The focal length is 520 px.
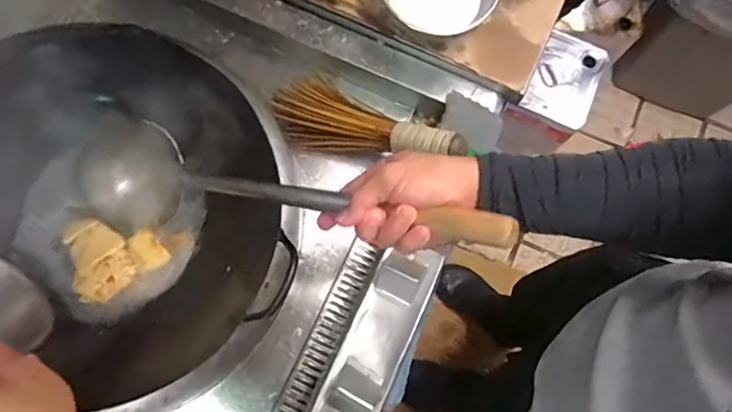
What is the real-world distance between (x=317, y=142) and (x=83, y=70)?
12.48 inches

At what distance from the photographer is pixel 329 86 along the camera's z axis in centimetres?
81.7

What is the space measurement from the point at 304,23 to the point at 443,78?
23.0 centimetres

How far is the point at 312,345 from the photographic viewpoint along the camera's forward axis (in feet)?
2.414

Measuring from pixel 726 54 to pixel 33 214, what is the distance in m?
1.642

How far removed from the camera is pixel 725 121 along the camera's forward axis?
1.543m

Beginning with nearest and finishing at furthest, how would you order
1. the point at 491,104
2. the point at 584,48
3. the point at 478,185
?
the point at 478,185
the point at 491,104
the point at 584,48

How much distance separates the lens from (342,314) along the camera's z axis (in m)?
0.748

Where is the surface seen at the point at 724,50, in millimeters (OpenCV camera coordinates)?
(965, -420, 1402)

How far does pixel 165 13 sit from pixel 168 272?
1.433 feet

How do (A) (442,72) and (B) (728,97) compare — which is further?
(B) (728,97)

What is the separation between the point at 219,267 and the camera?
65.0 centimetres

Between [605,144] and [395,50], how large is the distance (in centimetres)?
101.2

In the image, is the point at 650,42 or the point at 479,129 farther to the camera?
the point at 650,42

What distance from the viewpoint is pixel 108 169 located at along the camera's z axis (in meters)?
0.652

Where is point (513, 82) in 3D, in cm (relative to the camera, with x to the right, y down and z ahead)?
(21.5, -18.0, 75.5)

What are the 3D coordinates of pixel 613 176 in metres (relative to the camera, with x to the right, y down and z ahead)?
(0.206, -0.025, 0.434)

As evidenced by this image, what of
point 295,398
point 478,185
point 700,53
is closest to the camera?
point 478,185

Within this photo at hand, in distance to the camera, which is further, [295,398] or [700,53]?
[700,53]

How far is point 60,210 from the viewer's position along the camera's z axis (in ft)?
2.179

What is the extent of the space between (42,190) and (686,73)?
1607mm

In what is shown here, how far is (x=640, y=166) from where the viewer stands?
426 mm

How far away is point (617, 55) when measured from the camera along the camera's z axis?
1.310 m
